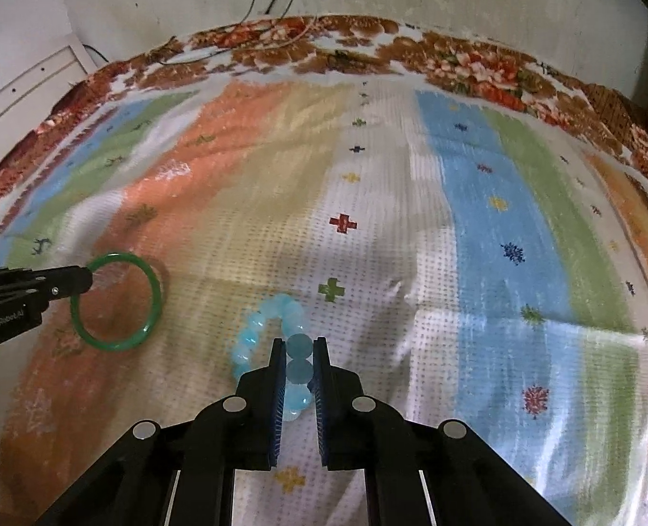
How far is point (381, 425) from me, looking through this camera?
roughly 6 cm
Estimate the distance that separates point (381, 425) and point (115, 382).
roughly 18 cm
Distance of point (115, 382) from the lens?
roughly 14 cm
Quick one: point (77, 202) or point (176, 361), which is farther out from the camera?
point (77, 202)
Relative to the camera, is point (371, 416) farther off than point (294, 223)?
no
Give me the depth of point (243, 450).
roughly 6 cm
